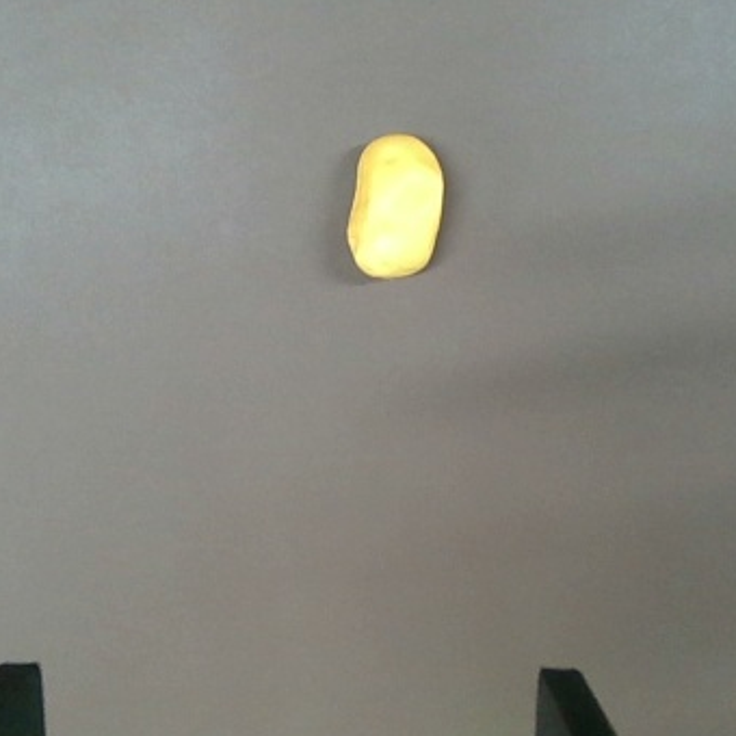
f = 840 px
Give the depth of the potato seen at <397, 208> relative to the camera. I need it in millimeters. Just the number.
535
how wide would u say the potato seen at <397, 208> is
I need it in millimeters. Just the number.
59
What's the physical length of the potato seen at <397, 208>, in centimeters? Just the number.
9.3
